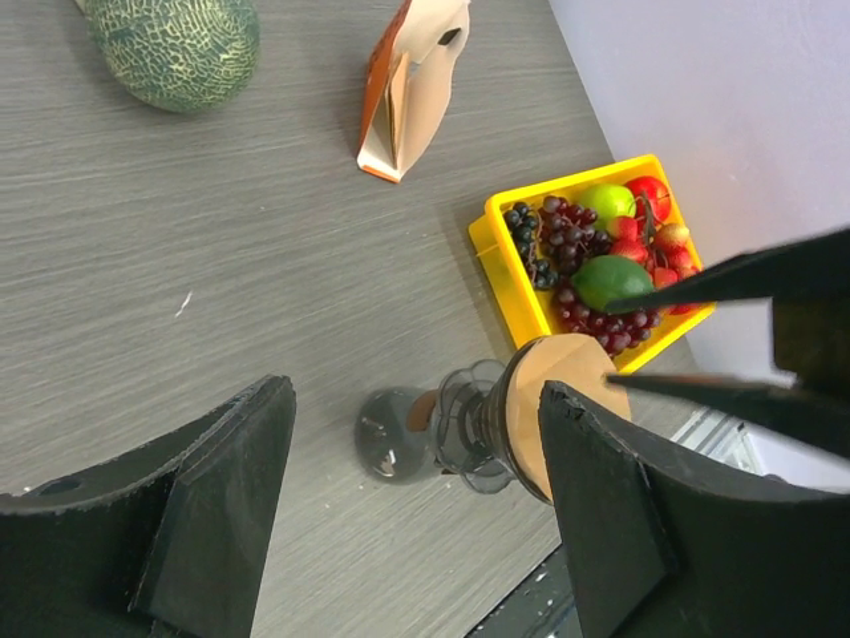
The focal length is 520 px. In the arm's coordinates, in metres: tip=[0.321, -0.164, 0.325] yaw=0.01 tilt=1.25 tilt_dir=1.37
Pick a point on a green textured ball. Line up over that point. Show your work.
Green textured ball: at (183, 56)
Going straight down, the gripper lands at: (205, 451)
Offset right in the image ≈ -0.064 m
Offset up in the image ≈ 0.258 m
Image right, in the arm's axes = (cos(yaw), sin(yaw)) = (cos(0.01), sin(0.01)) = (1.000, 0.010)
Image up, in the arm's axes = (-sin(yaw), cos(yaw)) = (-0.010, 1.000)
Move = offset right · image right + offset up · image up = -0.064 · (1.000, 0.010) + 0.258 · (-0.010, 1.000) = (-0.067, 0.257) m
New position = tip + move = (0.321, -0.164) + (-0.067, 0.257) = (0.254, 0.093) m
Distance to move = √((-0.067)² + 0.257²) = 0.266 m
Already lined up (within 0.02 m)? 0.266 ≥ 0.02, so no
